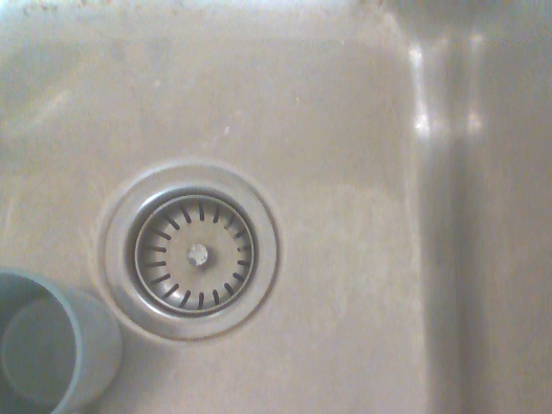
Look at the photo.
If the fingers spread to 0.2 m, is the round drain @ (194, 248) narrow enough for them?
Yes.

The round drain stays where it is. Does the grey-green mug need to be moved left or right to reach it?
Right.

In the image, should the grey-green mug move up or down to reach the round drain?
Up.

